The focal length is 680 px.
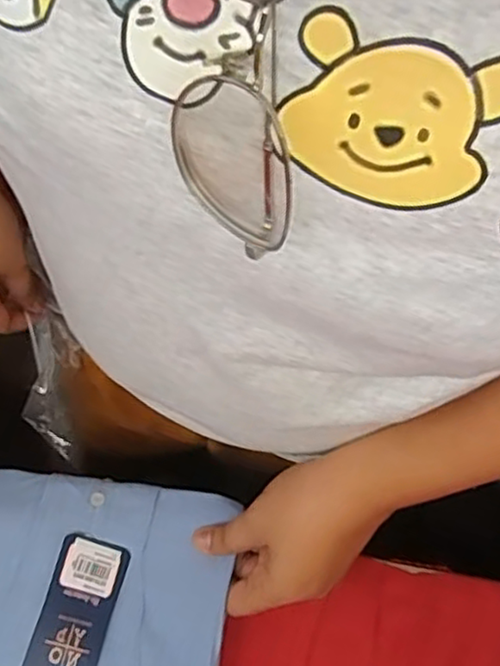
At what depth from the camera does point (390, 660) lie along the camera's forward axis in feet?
1.480

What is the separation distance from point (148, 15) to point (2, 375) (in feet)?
4.602

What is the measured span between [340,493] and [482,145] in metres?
0.248

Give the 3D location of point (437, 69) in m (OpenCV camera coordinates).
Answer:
(0.046, -0.063, 0.190)

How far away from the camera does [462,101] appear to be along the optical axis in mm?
191

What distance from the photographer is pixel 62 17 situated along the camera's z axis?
20.9 centimetres

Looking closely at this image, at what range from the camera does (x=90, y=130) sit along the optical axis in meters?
0.230

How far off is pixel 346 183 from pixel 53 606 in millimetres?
342

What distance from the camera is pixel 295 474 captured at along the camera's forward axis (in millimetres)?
414

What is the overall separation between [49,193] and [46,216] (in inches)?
1.05

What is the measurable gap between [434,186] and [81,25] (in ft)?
0.359

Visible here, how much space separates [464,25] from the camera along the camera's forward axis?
18.4 centimetres

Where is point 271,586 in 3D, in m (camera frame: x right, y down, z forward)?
(0.013, 0.160, 0.406)

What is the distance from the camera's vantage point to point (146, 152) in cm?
23.1

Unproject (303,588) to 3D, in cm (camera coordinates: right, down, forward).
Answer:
(3.3, 16.0, 40.5)

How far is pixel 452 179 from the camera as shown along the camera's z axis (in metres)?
0.202

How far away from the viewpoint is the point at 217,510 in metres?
0.470
